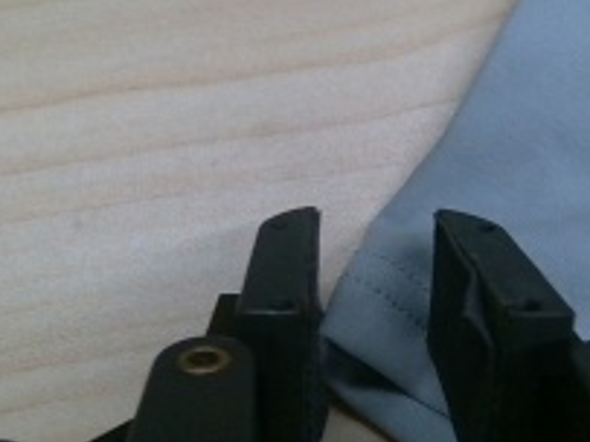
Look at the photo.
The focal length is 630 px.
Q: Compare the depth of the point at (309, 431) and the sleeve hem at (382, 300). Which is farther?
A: The sleeve hem at (382, 300)
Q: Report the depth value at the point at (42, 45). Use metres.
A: Roughly 0.138 metres
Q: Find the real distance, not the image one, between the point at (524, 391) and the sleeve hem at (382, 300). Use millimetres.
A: Roughly 31 millimetres
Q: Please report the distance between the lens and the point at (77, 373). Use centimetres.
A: Roughly 11.3 centimetres
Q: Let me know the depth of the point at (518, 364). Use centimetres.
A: Roughly 6.9 centimetres
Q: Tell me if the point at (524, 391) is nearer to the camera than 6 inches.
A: Yep
